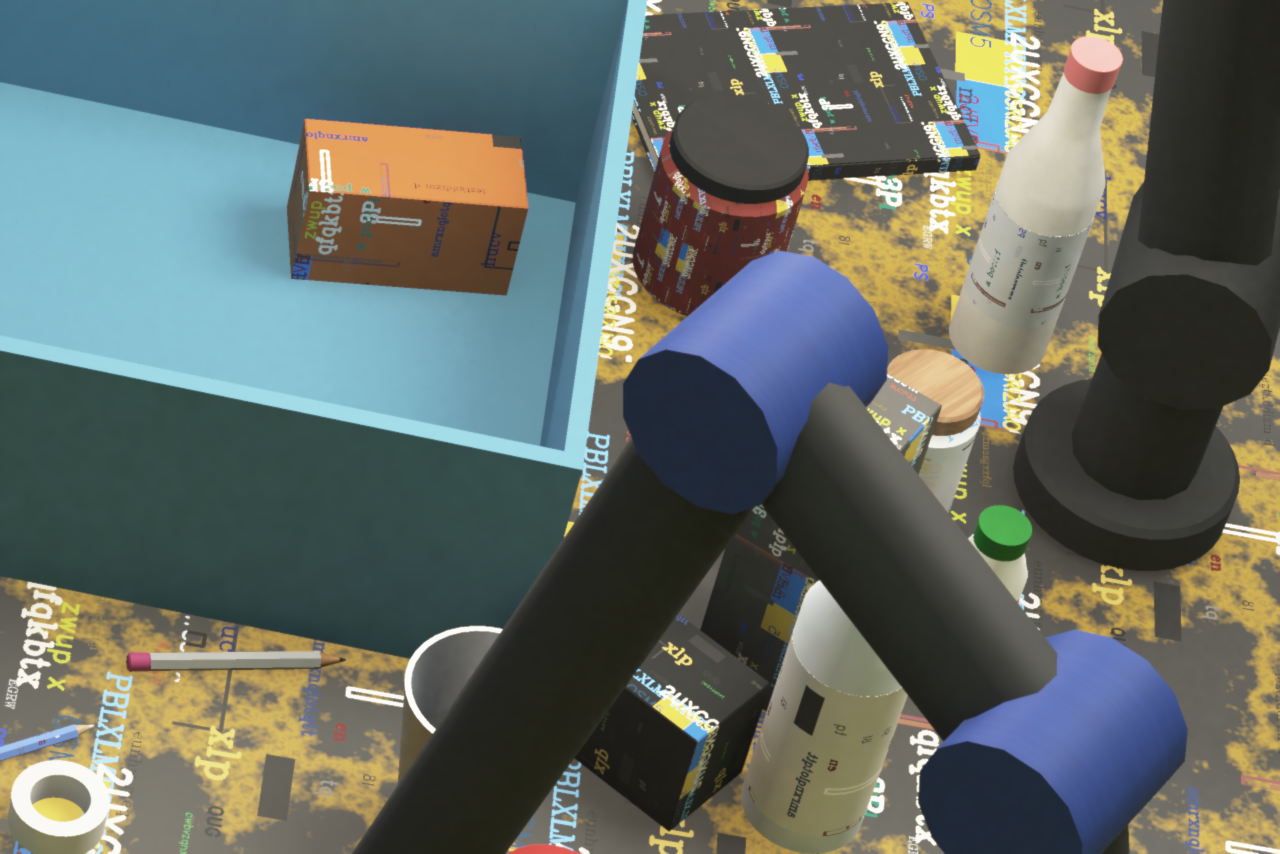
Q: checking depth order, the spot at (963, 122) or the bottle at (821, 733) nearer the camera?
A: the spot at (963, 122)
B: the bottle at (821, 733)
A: B
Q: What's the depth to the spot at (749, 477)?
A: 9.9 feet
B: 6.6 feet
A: B
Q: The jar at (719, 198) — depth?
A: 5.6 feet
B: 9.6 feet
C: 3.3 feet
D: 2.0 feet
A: B
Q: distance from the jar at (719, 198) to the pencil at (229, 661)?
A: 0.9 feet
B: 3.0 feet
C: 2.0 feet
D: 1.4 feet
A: D
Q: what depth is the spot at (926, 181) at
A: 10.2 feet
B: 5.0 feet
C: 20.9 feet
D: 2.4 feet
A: A
